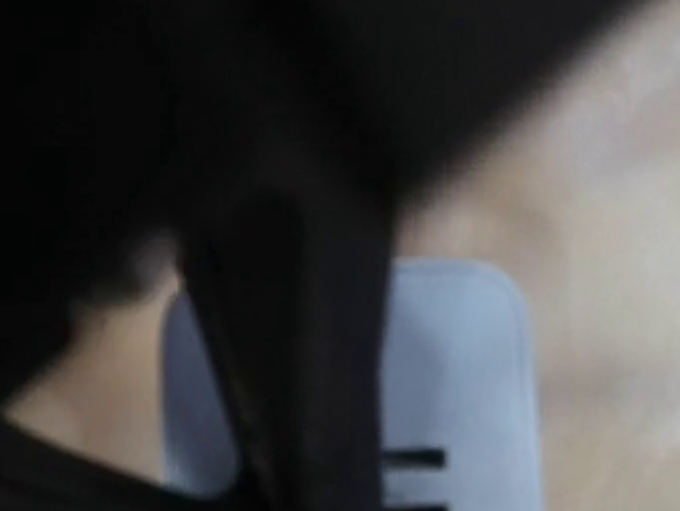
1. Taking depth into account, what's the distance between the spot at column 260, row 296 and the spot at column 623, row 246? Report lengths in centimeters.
8.8
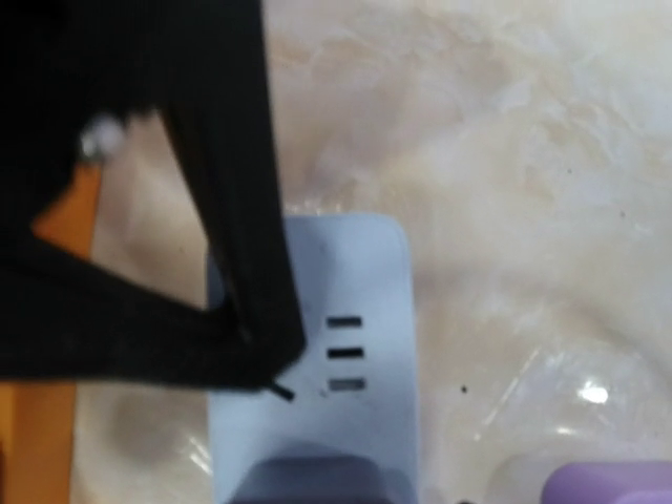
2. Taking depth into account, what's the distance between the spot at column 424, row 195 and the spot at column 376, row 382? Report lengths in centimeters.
5.8
